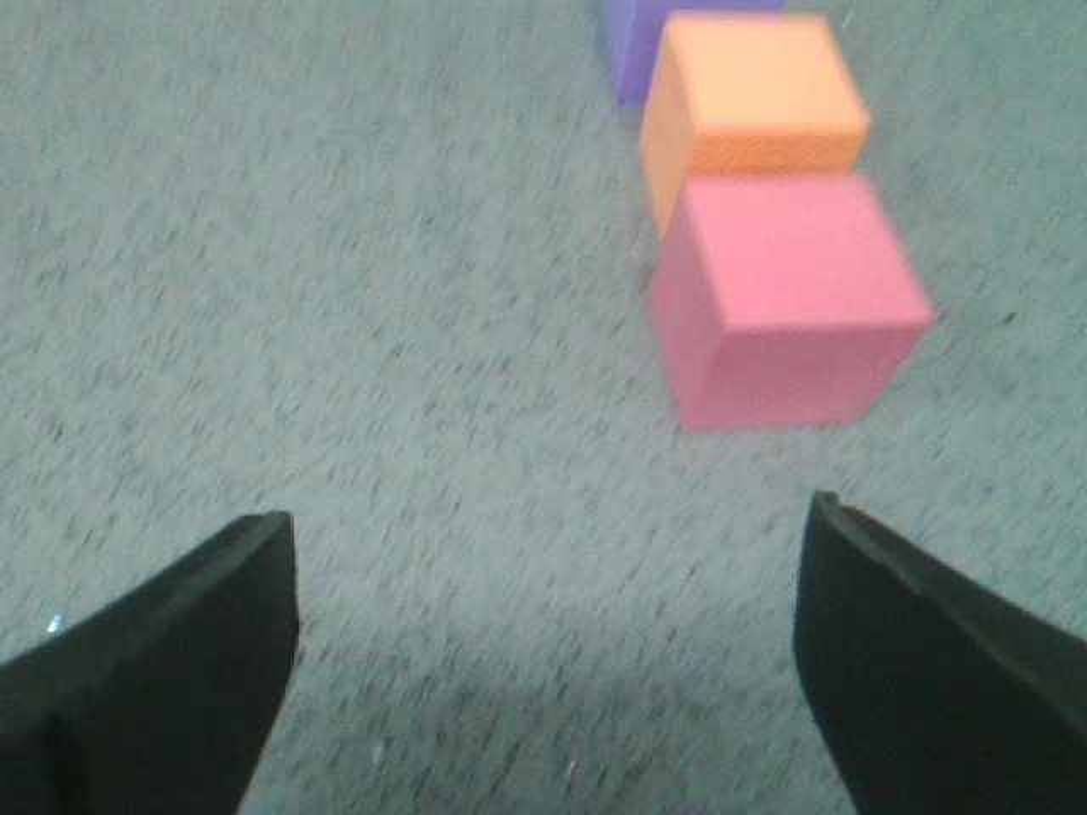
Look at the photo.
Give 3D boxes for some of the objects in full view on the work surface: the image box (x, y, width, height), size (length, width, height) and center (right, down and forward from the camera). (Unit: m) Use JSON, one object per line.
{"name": "pink block", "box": [651, 175, 283, 256], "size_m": [0.060, 0.057, 0.058], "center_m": [0.071, -0.030, 0.263]}

